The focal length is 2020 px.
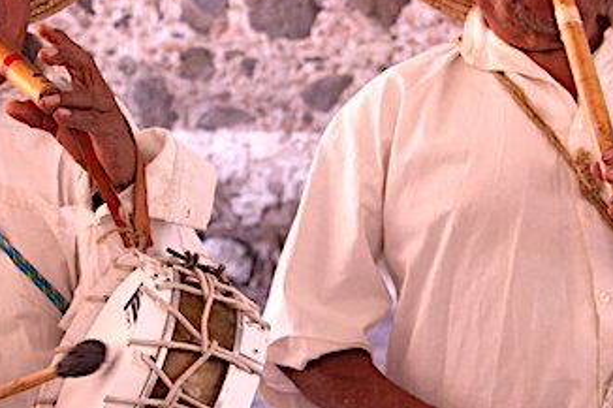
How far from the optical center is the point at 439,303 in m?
2.34

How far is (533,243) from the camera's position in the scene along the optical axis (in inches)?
91.5

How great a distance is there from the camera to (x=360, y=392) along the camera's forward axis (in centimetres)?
232

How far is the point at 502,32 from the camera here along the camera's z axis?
2.44 meters

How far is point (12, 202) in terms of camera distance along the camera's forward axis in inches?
91.8

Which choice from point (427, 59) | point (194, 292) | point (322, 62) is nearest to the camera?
point (194, 292)

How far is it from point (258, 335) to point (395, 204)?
1.04 ft

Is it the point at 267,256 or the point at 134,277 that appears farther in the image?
the point at 267,256

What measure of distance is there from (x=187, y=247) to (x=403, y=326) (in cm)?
27

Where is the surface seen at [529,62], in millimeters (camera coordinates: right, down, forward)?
(267, -169, 2409)

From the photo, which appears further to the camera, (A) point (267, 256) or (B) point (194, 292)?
(A) point (267, 256)

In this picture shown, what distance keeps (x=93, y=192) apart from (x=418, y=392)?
1.45 ft

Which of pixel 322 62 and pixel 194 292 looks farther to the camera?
pixel 322 62

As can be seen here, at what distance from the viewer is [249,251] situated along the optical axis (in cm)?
695

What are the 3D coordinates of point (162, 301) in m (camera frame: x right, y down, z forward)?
(-0.15, 0.10, 2.06)

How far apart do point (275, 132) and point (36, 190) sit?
15.0 feet

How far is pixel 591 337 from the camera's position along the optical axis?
2295 mm

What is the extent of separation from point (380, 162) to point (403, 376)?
25 centimetres

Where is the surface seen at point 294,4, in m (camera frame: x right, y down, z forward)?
(-0.04, -0.68, 6.87)

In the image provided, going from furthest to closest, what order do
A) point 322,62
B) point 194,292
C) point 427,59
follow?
point 322,62 → point 427,59 → point 194,292

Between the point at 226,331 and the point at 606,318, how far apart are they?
18.1 inches

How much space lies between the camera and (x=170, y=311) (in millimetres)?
2063

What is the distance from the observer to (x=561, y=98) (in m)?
2.39
